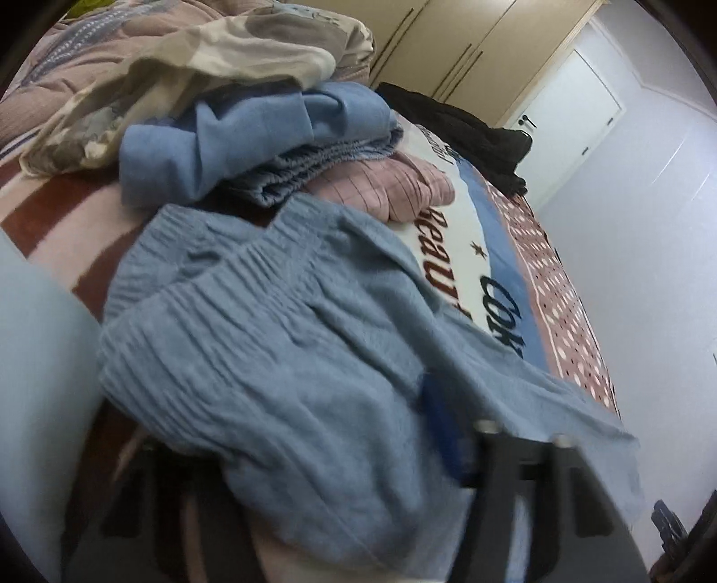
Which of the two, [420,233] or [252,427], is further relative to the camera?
[420,233]

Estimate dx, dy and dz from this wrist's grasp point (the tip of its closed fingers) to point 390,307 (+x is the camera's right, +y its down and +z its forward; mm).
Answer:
(16, -32, 1)

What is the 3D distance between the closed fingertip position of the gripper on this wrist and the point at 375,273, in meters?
0.050

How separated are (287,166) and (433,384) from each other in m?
0.147

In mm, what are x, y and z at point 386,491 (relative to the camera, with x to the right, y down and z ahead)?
(11, 74, 88)

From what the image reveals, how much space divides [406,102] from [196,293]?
960 mm

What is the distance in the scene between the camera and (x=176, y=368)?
7.2 cm

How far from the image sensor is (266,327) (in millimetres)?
98

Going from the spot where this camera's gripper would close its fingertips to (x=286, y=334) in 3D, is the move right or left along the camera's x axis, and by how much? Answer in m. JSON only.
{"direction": "left", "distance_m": 0.027}

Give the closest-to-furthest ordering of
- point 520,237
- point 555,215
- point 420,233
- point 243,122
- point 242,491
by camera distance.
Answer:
point 242,491, point 243,122, point 420,233, point 520,237, point 555,215

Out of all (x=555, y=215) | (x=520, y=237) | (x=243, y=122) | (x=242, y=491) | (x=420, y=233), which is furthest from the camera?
(x=555, y=215)

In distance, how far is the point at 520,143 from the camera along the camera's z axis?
23.34 inches

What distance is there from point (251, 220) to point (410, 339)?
0.118 m

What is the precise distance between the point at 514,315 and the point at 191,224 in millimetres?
291

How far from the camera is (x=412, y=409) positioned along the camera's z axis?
0.111m

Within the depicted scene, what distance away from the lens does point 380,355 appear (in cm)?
11.5

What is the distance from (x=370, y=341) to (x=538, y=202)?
2.923 meters

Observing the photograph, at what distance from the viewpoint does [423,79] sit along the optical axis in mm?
1253

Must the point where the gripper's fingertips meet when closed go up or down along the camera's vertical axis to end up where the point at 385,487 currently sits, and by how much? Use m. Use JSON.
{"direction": "down", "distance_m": 0.037}

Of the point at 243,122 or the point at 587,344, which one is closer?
the point at 243,122

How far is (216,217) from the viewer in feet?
0.380

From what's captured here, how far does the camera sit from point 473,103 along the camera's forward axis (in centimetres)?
130.0

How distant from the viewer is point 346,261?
13.3 centimetres

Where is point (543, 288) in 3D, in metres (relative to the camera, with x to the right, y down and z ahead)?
(0.296, -0.021, 0.363)

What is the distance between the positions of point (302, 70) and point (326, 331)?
140mm

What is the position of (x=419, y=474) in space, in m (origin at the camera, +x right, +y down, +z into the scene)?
(0.026, 0.072, 0.097)

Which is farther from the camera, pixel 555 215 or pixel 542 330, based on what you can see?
pixel 555 215
